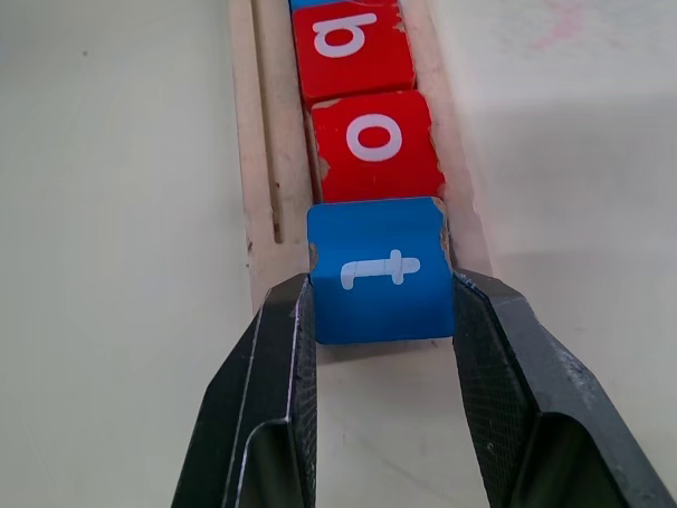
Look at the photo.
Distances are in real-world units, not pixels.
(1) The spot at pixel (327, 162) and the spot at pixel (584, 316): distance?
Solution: 7.4 centimetres
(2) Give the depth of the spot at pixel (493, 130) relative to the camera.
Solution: 12.3 centimetres
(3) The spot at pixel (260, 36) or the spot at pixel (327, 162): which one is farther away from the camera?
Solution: the spot at pixel (260, 36)
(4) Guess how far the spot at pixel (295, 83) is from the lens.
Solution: 13.1 centimetres
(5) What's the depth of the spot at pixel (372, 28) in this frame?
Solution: 12.4 centimetres
